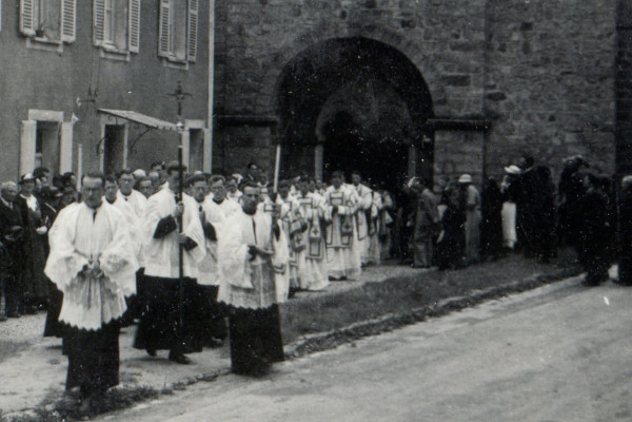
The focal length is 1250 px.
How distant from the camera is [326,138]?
93.6ft

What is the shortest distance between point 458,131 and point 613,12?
4.38 m

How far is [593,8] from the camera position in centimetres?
2688

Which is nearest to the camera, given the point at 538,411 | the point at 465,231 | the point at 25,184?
the point at 538,411

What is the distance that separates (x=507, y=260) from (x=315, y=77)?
285 inches

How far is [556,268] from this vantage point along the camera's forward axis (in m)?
21.2

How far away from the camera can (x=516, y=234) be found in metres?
24.9

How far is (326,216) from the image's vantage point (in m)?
20.3

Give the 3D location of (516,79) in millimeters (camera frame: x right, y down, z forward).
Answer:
(4360, -2850, 27094)

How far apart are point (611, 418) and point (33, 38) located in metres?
12.4

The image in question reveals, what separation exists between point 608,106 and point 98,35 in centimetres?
1148

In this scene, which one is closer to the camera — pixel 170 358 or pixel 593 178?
pixel 170 358

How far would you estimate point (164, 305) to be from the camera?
1219 centimetres

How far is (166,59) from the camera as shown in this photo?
23953 mm

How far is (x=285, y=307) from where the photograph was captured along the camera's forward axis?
16047mm

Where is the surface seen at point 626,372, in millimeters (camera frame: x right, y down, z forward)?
(2855, 1488, 11477)

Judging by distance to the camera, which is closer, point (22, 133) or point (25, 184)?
point (25, 184)

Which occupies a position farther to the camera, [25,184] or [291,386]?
[25,184]

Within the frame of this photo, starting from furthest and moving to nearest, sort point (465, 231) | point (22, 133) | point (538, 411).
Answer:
1. point (465, 231)
2. point (22, 133)
3. point (538, 411)

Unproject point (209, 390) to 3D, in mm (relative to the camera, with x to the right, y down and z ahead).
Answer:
(-920, 1546, 10734)

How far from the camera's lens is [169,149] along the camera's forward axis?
24234 mm

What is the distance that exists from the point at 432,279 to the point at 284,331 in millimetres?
6327

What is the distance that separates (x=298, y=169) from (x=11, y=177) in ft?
34.9
